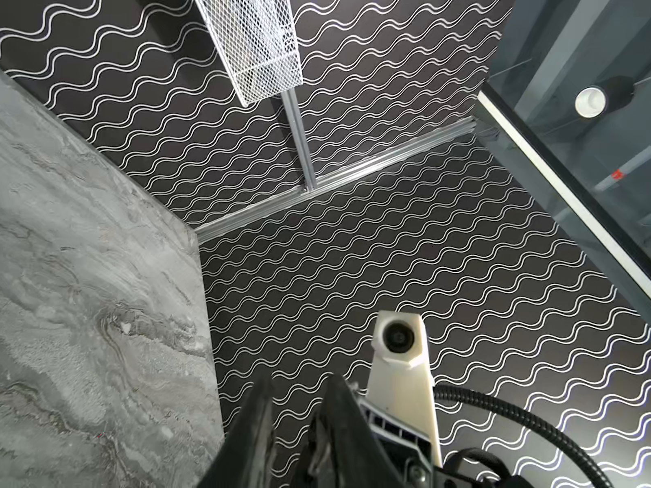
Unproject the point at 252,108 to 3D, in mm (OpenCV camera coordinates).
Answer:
(-168, -287, 589)

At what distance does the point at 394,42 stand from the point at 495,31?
0.932 feet

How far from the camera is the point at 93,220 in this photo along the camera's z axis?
42.3cm

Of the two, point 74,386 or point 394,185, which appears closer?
point 74,386

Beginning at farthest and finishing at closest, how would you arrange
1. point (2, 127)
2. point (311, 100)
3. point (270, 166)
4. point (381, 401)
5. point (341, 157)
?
point (341, 157)
point (270, 166)
point (311, 100)
point (2, 127)
point (381, 401)

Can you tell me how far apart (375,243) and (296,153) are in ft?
1.06

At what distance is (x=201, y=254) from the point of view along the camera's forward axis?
33.92 inches

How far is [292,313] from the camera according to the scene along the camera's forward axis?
2.454ft

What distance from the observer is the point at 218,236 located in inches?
34.27

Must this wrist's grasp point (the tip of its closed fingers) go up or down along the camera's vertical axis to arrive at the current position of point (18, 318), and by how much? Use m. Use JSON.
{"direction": "down", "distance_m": 0.032}

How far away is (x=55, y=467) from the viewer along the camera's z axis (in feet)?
0.91

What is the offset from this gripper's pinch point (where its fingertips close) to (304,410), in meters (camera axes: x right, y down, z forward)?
(-0.043, 0.316, 0.561)

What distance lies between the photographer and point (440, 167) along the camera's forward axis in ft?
2.78

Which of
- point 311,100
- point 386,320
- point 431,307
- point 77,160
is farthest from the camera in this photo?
point 431,307

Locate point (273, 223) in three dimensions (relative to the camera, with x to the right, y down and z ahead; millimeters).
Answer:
(-172, -66, 868)

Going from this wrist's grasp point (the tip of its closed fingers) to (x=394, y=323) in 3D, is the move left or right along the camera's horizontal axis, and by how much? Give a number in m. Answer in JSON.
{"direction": "right", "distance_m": 0.060}

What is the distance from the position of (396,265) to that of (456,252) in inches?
5.92

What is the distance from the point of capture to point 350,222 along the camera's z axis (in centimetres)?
82.6

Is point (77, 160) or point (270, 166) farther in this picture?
point (270, 166)

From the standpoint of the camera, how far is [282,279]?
0.79m

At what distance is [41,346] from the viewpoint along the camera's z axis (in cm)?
29.3

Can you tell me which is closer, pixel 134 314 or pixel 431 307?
pixel 134 314

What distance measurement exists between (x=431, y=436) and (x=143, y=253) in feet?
1.87

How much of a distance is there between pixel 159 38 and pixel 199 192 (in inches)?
14.51

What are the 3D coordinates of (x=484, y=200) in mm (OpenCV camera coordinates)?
(423, -113, 773)

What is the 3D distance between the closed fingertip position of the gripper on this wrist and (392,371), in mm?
120

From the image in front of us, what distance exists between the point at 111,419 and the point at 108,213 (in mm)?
314
